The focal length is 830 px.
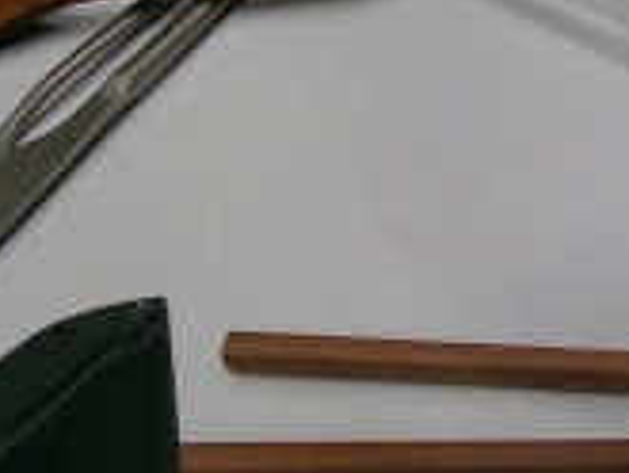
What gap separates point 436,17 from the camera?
25.7 centimetres

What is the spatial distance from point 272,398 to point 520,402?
50 mm

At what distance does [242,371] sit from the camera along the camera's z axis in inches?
7.01

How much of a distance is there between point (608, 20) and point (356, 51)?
0.248 ft

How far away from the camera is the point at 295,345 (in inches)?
6.87

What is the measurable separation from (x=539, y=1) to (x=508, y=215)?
0.093m

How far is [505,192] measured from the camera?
0.195 meters

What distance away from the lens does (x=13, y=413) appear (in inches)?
2.83

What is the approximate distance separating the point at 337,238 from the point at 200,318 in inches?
1.41

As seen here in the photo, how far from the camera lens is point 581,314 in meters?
0.163

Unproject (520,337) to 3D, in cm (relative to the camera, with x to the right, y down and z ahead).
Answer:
(4.2, 2.1, 16.4)

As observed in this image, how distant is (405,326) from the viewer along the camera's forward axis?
0.175 metres

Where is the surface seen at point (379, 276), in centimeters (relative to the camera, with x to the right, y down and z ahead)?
(1.5, 0.9, 18.7)

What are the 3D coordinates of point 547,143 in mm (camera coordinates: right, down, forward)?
(58, -24, 203)

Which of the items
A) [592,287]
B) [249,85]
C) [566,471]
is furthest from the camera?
[249,85]

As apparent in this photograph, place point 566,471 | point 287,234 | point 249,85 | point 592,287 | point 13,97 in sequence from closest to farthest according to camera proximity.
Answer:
point 566,471, point 592,287, point 287,234, point 249,85, point 13,97

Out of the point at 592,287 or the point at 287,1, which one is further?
the point at 287,1

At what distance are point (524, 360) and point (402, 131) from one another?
8.5 centimetres

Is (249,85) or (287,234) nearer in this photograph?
(287,234)

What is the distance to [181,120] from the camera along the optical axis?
25.1cm

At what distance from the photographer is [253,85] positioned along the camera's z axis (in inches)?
10.04

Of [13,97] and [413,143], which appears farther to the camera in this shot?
[13,97]
